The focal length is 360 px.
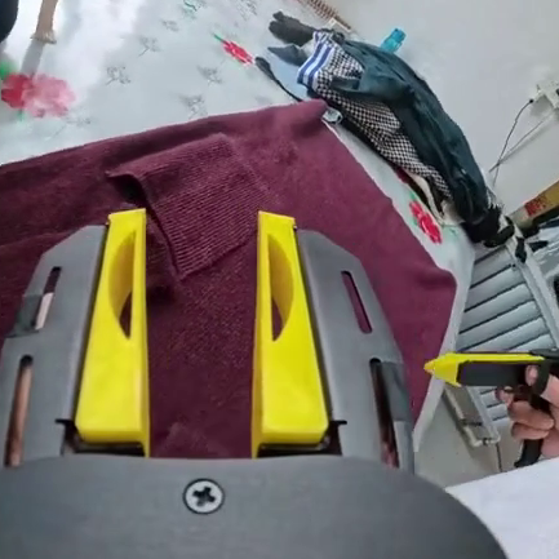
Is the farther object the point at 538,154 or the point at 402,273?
the point at 538,154

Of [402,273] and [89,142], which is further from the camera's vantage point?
[402,273]

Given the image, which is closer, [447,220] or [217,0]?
[217,0]

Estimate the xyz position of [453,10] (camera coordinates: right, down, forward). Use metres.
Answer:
(0.959, -1.286, 1.421)

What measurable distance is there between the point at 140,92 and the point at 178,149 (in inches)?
4.85

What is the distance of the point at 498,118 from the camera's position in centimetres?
158.6

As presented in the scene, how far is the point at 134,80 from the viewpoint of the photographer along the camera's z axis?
0.404 meters

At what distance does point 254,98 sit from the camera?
0.591 metres

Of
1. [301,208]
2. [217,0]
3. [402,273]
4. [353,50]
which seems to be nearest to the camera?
[301,208]

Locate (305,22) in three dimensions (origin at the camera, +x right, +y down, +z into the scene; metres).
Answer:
(0.140, -1.005, 1.216)

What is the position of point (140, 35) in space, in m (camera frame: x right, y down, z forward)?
(-0.214, -0.385, 0.460)

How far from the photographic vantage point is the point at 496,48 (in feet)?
4.647

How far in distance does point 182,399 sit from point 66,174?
0.696 feet

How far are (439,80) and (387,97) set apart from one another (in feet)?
3.747

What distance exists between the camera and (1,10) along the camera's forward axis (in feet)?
0.733

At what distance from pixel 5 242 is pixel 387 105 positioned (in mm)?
907

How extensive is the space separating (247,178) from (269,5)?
104.4 centimetres

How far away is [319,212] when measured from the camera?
0.517 metres

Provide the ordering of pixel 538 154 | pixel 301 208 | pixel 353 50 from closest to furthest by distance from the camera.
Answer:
pixel 301 208 → pixel 353 50 → pixel 538 154

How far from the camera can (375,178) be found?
793 millimetres

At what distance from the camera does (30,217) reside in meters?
0.232

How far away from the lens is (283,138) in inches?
21.28

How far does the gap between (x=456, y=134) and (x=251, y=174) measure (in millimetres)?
895
